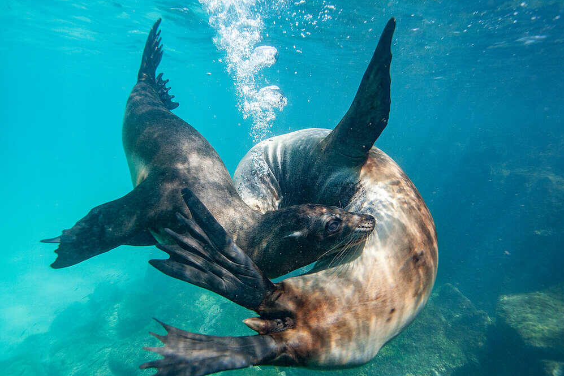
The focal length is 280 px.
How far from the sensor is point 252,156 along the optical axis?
3327 millimetres

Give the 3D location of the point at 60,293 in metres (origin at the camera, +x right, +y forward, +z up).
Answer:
(-17.82, 21.93, -8.47)

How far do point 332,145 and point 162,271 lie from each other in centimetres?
163

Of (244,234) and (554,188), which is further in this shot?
(554,188)

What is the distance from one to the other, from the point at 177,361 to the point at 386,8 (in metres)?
19.5

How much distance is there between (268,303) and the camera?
1692mm

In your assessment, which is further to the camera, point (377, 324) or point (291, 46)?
point (291, 46)

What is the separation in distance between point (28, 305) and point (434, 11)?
34394 mm

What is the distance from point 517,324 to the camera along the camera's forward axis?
9.30 metres

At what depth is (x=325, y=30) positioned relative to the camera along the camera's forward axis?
795 inches

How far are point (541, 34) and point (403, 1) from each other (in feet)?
30.8

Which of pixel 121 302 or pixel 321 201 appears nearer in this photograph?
pixel 321 201

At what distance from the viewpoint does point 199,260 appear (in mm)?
1687

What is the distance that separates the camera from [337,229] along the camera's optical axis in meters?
2.05

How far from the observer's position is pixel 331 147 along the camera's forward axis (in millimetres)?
2426

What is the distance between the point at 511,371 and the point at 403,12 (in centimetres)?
1754

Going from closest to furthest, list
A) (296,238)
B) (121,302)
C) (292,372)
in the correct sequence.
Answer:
(296,238)
(292,372)
(121,302)

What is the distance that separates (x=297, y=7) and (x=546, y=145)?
80.6ft

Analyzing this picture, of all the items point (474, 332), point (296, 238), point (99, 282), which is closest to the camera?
point (296, 238)

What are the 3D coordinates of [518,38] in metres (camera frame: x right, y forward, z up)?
(14.94, 18.19, 9.43)

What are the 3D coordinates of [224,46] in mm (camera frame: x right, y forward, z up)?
(-5373, 26261, 13325)

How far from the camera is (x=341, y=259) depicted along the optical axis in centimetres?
208

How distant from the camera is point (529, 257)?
623 inches
